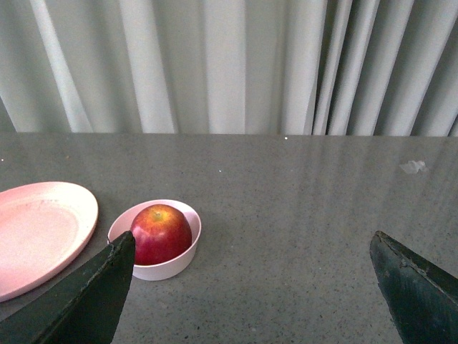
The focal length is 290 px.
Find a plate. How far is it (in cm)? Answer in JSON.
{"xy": [39, 232], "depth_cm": 42.3}
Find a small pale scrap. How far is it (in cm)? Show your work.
Pixel: (413, 167)
Edge pixels: (400, 167), (426, 167)
Apparent size = 426 − 400 = 26 px
True size ≈ 5.6 cm
Depth = focal length × true size ÷ apparent size = 290 × 5.6 ÷ 26 = 62.5 cm
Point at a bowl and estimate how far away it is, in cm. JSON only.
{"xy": [187, 251], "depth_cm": 34.9}
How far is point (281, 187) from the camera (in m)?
0.525
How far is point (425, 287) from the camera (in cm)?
7.5
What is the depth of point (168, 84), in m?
0.658
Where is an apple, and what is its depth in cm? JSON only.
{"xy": [161, 233], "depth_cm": 33.5}
